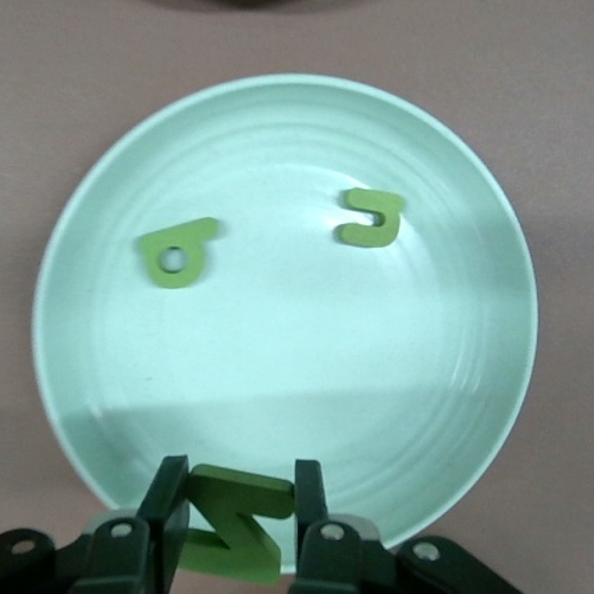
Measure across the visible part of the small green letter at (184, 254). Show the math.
Real size ≈ 2.4 cm
Opposite edges: (175, 225), (192, 281)
Apparent size = √((192 − 175)² + (281 − 225)²) = 59 px
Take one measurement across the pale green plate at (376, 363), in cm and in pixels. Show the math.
Real size ≈ 19.8 cm
Opposite edges: (42, 266), (534, 336)
Apparent size = √((534 − 42)² + (336 − 266)²) = 497 px
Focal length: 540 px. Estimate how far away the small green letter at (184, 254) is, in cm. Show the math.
Distance = focal length × real size ÷ apparent size = 540 × 2.4 ÷ 59 = 22.0 cm
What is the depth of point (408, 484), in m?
0.239
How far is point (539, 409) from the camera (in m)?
0.257
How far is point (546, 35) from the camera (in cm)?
23.1
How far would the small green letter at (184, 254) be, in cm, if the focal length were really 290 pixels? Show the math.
Distance = focal length × real size ÷ apparent size = 290 × 2.4 ÷ 59 = 11.8 cm
